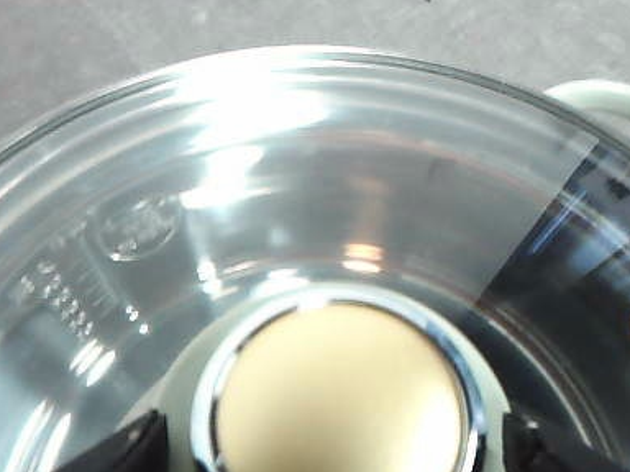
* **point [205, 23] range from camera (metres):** 0.402
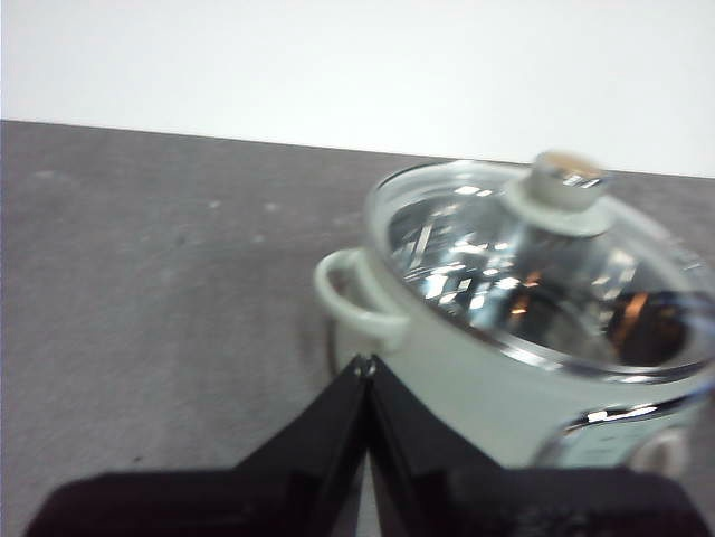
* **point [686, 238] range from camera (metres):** 0.720
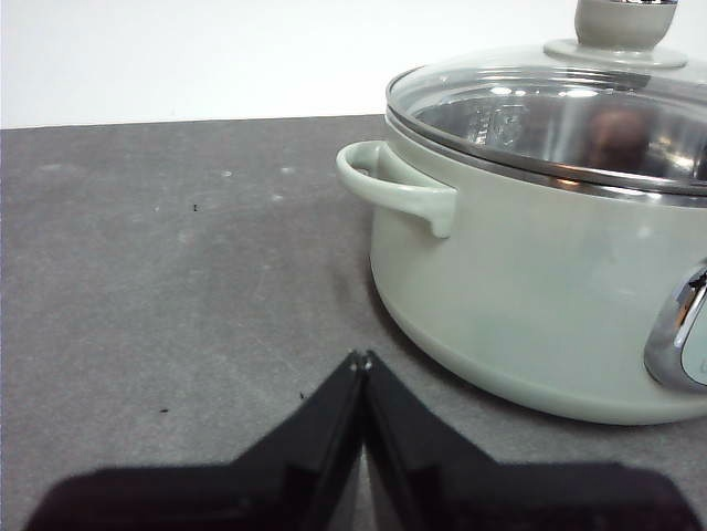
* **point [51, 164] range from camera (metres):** 0.540
